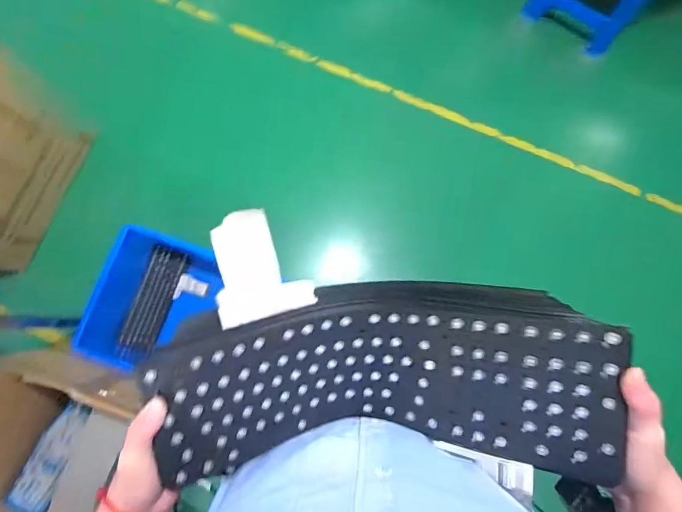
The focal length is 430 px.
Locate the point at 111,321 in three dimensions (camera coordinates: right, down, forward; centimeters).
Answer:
(-74.2, 21.0, 138.3)

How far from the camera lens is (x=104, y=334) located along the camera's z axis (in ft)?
4.468

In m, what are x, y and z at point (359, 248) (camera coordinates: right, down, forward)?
(0.097, -0.040, 2.269)

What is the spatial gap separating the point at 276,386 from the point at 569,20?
90.99 inches

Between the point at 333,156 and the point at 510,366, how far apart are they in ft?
6.292

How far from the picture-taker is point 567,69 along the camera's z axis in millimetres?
2245

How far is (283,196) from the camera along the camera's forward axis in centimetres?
251.3

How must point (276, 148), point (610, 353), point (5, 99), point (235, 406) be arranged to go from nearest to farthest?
point (610, 353) → point (235, 406) → point (5, 99) → point (276, 148)

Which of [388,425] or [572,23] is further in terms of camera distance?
[572,23]

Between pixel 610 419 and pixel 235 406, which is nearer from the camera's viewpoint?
pixel 610 419

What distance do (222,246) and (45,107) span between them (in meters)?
1.303

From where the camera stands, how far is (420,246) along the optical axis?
7.389 feet

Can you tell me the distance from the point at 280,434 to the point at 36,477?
136.1cm

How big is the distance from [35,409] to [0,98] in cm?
89.3

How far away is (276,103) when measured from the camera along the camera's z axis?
85.69 inches

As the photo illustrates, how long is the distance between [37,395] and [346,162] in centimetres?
154.2

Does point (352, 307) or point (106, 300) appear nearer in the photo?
point (352, 307)

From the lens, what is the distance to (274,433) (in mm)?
423

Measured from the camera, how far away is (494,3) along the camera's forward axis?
2387 millimetres

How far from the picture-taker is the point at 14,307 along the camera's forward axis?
160.2cm

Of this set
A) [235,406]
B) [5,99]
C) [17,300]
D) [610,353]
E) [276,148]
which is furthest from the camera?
[276,148]

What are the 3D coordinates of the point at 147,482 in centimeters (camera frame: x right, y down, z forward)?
(-17.2, 20.2, 38.1)

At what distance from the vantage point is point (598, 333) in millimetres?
330
